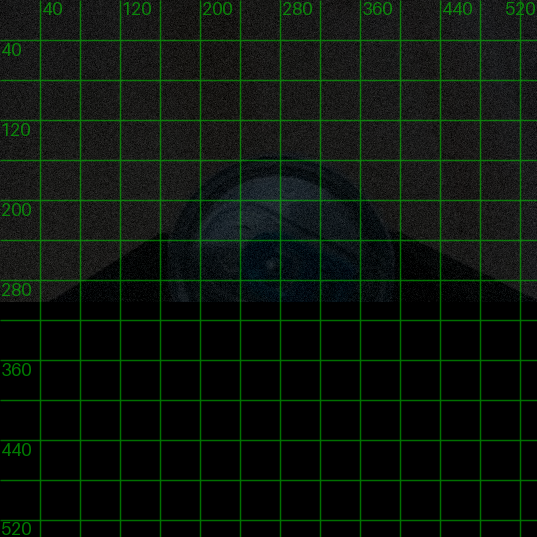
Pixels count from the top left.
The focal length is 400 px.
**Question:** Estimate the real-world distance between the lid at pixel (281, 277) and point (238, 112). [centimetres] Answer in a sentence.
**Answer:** The estimated distance from point (238, 112) to the lid at pixel (281, 277) is 16.1 centimetres.

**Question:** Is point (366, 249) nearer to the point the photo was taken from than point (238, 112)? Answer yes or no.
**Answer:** Yes

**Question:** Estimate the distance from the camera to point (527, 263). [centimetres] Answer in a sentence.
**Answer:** In this image, the depth of point (527, 263) is roughly 22.7 centimetres.

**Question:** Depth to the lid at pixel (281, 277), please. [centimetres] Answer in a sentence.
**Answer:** The distance between the camera and the lid at pixel (281, 277) comes out to 8.7 centimetres.

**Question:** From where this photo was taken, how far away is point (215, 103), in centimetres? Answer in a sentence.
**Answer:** Point (215, 103) appears at a camera distance of 23.9 centimetres.

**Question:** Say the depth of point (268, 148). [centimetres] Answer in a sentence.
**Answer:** By my estimate, point (268, 148) is 23.4 centimetres from the camera.

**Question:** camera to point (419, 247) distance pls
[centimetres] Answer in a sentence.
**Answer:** The estimated depth of point (419, 247) from the camera is 9.7 centimetres.

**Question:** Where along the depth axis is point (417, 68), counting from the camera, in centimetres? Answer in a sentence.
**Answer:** The distance between the camera and point (417, 68) comes out to 24.4 centimetres.

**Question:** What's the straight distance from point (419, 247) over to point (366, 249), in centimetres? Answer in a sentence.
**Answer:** Point (366, 249) lies at a distance from point (419, 247) of about 1.5 centimetres.

